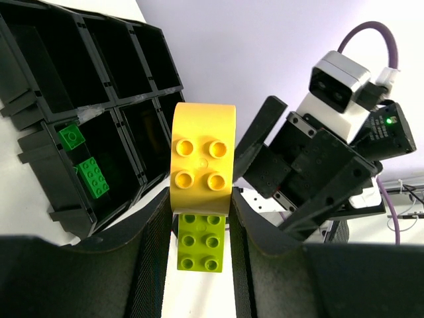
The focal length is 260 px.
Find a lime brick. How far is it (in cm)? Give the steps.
Position in the image: (200, 242)
Edge pixels: (177, 242), (223, 244)
Apparent size = sqrt((223 - 177)**2 + (244 - 242)**2) = 46 px
Actual size ~ 2.7 cm
Distance = focal length * actual size / apparent size = 260 * 2.7 / 46 = 15.3 cm
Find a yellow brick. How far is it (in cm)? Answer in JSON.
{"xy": [202, 155], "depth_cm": 12.9}
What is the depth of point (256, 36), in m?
0.67
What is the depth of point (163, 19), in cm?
69.6
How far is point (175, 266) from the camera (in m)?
0.61
